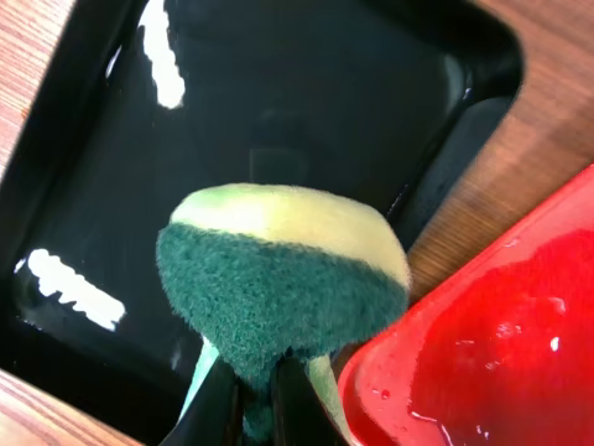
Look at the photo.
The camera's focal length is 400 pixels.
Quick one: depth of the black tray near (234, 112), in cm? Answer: 21.5 cm
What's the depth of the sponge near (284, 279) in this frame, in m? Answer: 0.080 m
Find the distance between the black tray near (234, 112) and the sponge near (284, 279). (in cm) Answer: 15.6 cm
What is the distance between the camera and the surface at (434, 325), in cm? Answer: 24.5 cm
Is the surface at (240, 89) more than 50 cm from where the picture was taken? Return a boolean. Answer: False
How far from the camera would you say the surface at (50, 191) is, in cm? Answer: 21.5 cm
